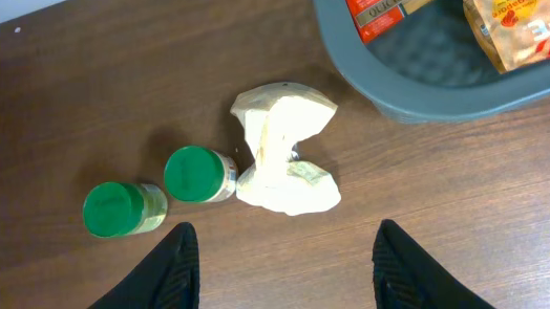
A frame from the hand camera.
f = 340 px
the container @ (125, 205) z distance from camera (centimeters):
40.1
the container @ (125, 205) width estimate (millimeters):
61
